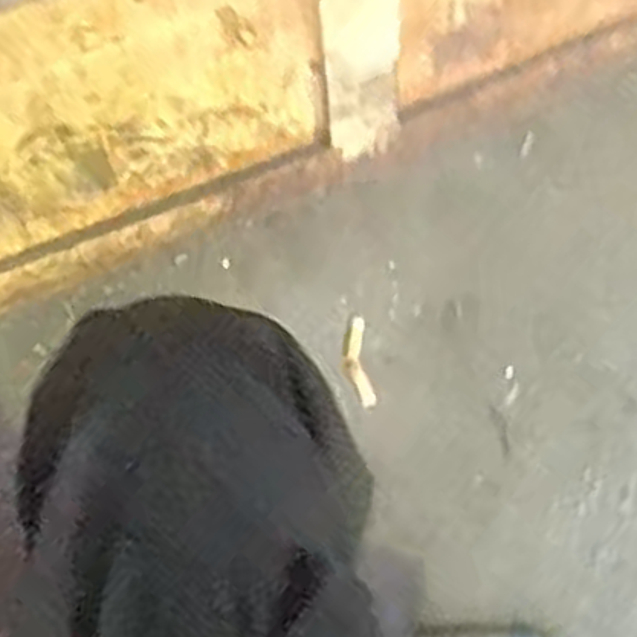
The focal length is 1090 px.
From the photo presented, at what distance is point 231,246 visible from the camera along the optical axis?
1074 millimetres

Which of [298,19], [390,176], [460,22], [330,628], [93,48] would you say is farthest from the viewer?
[390,176]

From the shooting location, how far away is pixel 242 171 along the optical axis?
39.65 inches

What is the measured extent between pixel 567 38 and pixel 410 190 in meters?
0.21

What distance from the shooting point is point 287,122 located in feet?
3.18

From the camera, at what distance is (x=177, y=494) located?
454mm

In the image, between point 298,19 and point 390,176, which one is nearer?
point 298,19

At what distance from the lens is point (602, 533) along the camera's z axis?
94.2 centimetres

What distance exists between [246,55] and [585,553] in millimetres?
502

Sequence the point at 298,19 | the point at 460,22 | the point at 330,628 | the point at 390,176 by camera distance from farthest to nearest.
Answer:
the point at 390,176, the point at 460,22, the point at 298,19, the point at 330,628

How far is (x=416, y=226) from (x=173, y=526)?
2.127 ft

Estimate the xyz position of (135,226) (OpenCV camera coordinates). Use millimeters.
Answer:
(-173, -87, 1014)

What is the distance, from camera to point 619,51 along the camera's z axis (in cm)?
106.8

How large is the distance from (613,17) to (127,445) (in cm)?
78.4

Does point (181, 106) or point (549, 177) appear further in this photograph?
point (549, 177)

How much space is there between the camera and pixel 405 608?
2.982 ft

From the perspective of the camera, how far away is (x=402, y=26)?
2.979 feet

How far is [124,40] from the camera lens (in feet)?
2.56

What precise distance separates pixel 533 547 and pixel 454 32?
45.1cm

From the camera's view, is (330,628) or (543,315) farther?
(543,315)

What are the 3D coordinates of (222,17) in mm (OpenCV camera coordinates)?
(-73, -229, 813)

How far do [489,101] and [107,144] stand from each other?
1.277ft

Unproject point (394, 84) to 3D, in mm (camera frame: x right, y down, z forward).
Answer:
(69, -212, 980)
